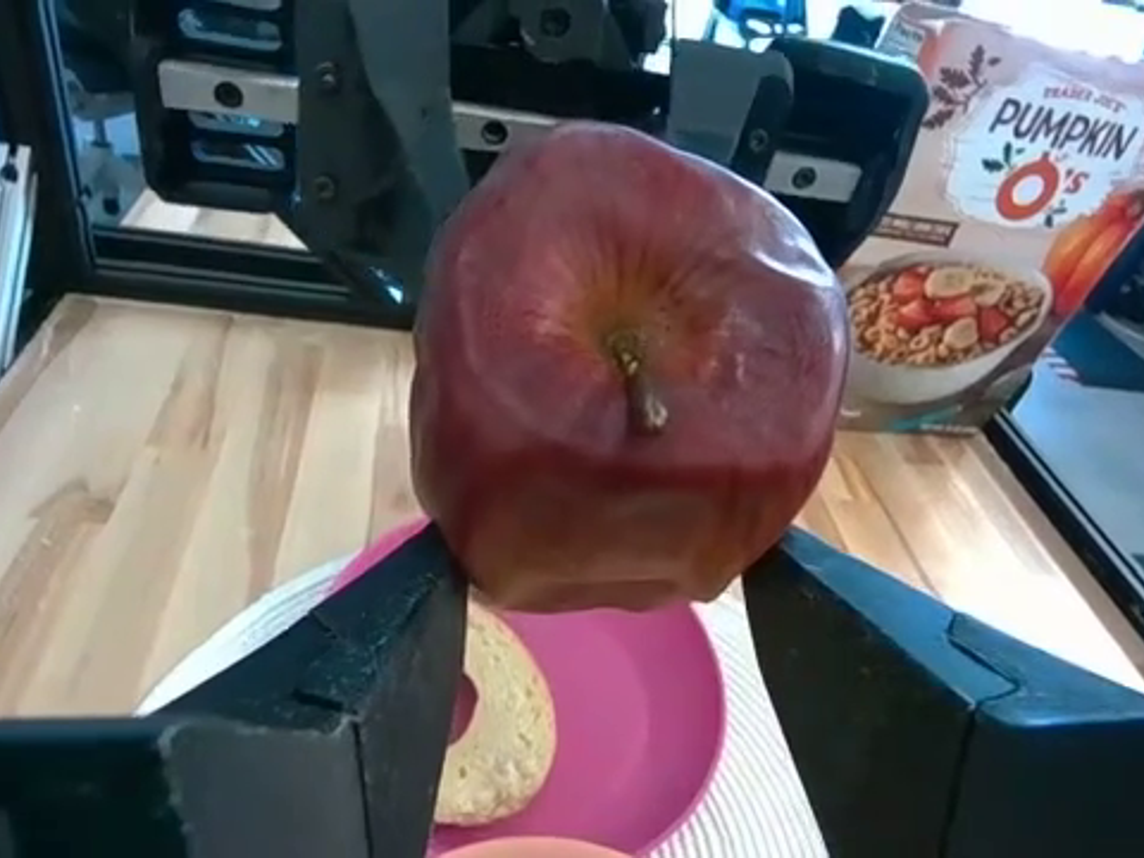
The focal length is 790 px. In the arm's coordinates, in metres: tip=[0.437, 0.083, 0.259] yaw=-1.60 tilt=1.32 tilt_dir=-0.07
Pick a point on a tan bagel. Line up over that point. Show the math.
Tan bagel: at (499, 759)
Where the gripper would land: (629, 565)
Gap right in the image ≈ 0.004 m
Gap up in the image ≈ 0.111 m, ignoring height (the point only appears below the landing spot because of the viewpoint)
Image right, in the arm's axes = (cos(yaw), sin(yaw)) = (cos(-1.60), sin(-1.60)) = (-0.029, -1.000)
Image up, in the arm's axes = (-sin(yaw), cos(yaw)) = (1.000, -0.029)
Move = gap right · image right + gap up · image up = 0.004 · (-0.029, -1.000) + 0.111 · (1.000, -0.029) = (0.111, -0.007) m
New position = tip + move = (0.437, 0.083) + (0.111, -0.007) = (0.548, 0.076) m
Distance to move = √(0.111² + (-0.007)²) = 0.111 m
Lined up before the move (within 0.02 m)? 0.111 ≥ 0.02, so no
